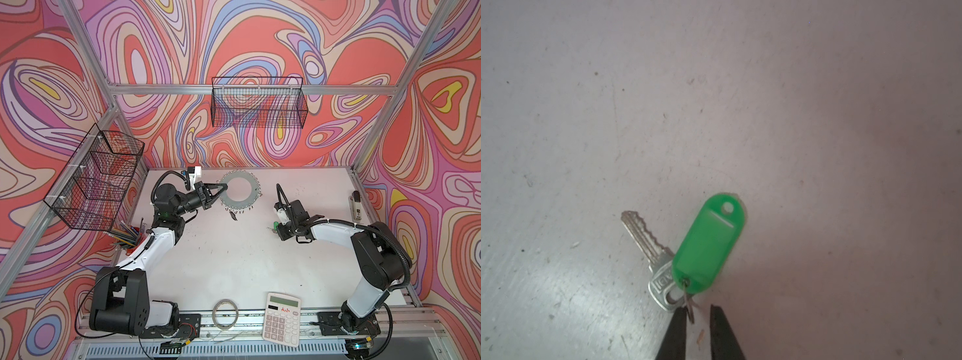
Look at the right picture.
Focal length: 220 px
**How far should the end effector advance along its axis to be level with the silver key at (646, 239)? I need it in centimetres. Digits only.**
3.2

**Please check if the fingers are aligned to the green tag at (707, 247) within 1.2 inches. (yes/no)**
Yes.

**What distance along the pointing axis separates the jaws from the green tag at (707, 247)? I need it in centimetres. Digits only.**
2.2

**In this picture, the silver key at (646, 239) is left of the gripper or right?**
left

